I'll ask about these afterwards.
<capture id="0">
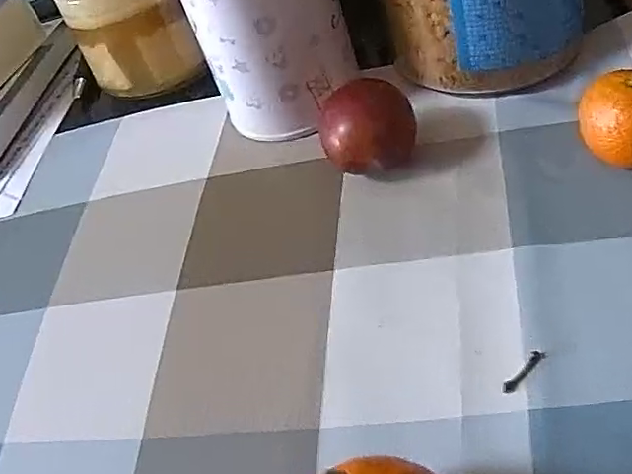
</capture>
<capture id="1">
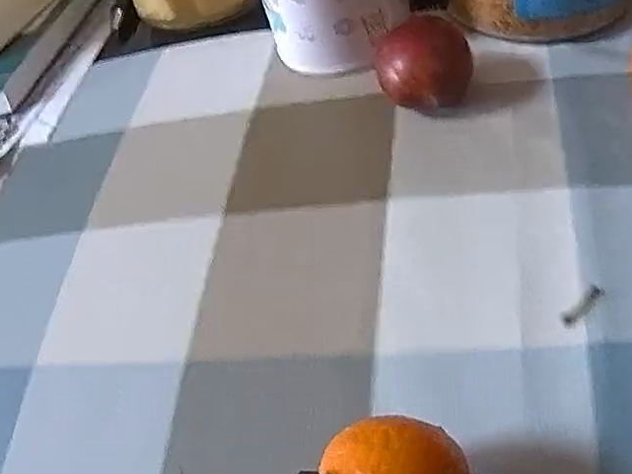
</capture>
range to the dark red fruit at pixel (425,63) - 10.3 inches.
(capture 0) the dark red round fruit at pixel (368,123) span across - 1.5 inches.
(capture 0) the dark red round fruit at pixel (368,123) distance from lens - 10.5 inches.
